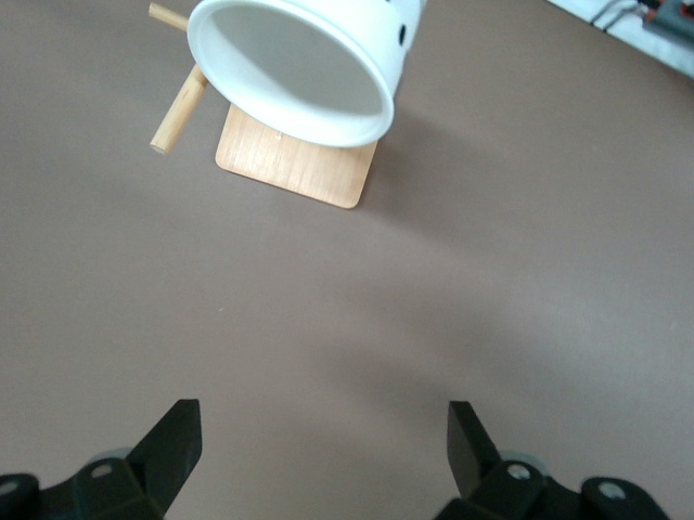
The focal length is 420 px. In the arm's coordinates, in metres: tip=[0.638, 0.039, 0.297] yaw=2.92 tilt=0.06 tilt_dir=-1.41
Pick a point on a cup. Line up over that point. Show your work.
Cup: pixel (292, 64)
Where the gripper would land: (347, 312)
Error right in the image ≈ -0.017 m
Error up in the image ≈ 0.162 m
Image right, in the arm's axes = (cos(yaw), sin(yaw)) = (cos(2.92), sin(2.92)) = (-0.976, 0.220)
Image up, in the arm's axes = (-sin(yaw), cos(yaw)) = (-0.220, -0.976)
Move = error right * image right + error up * image up = -0.017 * (-0.976, 0.220) + 0.162 * (-0.220, -0.976) = (-0.019, -0.162) m
Goal = tip + move = (0.638, 0.039) + (-0.019, -0.162) = (0.619, -0.123) m
Length of the move = sqrt((-0.019)^2 + (-0.162)^2) = 0.163 m
Lined up before moving (within 0.02 m)? 0.163 >= 0.02, so no
